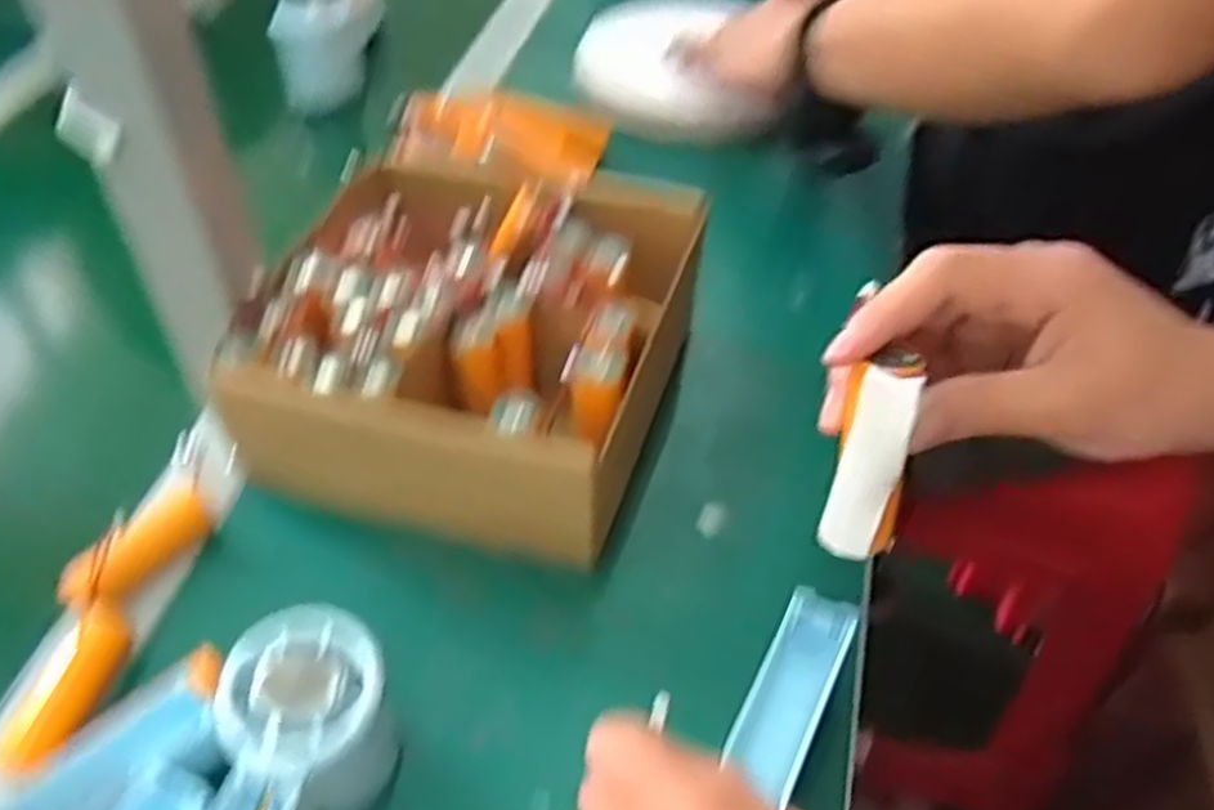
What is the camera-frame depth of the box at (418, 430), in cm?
48.0
